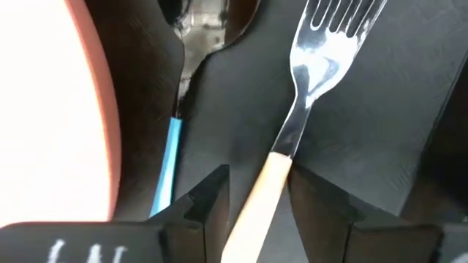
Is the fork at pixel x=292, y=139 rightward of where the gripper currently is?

yes

